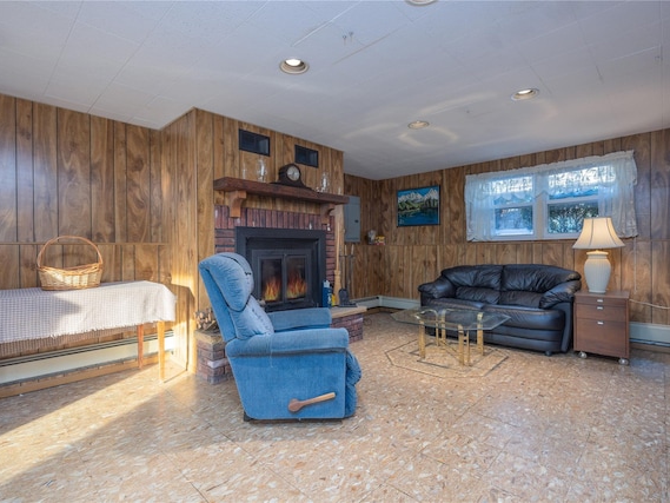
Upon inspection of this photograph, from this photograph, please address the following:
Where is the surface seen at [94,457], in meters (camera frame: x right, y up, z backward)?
(-1.29, -1.11, -1.87)

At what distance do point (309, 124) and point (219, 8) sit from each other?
69.2 inches

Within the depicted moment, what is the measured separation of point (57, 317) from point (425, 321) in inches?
113

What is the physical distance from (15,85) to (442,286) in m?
4.66

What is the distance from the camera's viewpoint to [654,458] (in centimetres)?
181

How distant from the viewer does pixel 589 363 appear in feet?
10.9

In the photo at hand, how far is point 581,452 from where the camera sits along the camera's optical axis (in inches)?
73.4

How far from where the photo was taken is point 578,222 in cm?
434

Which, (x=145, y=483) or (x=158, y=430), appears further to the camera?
(x=158, y=430)

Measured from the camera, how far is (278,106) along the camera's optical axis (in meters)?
3.14

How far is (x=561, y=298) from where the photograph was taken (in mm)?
3585

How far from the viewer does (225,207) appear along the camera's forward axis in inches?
131

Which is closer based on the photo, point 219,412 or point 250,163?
point 219,412

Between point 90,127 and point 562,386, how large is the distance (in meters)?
4.61

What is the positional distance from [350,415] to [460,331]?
1357mm

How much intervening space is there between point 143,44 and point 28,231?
190cm

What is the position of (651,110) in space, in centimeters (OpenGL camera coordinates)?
(292, 130, -325)

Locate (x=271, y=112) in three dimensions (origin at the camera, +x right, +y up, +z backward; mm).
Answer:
(-597, 1300, -3267)

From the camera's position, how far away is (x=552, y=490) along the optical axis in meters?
1.58

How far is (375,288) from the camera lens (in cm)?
636

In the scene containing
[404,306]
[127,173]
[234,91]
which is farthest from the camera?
[404,306]

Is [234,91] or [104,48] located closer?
[104,48]

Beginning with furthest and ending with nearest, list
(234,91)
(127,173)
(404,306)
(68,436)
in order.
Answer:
(404,306) > (127,173) > (234,91) > (68,436)
